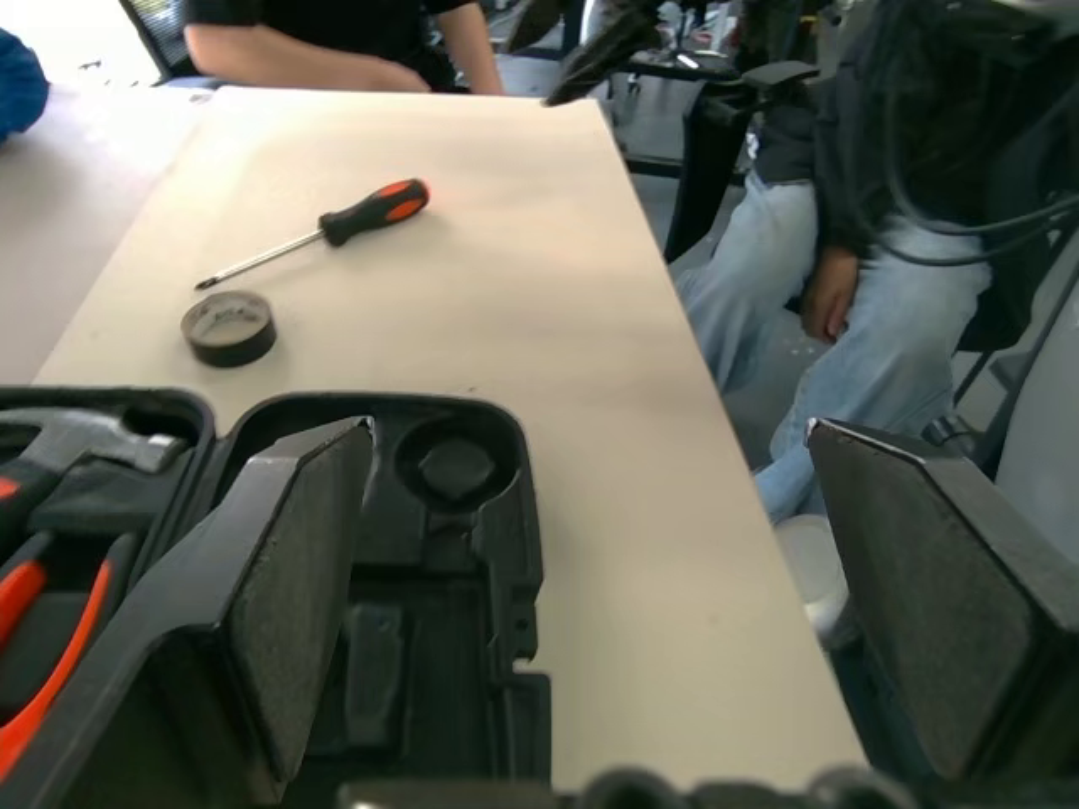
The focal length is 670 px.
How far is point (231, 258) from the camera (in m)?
0.450
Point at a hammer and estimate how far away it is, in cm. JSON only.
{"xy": [73, 437], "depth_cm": 30.8}
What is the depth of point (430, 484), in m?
0.303
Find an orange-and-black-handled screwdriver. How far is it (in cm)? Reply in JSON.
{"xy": [395, 203], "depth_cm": 47.9}
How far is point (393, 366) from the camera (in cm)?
38.1
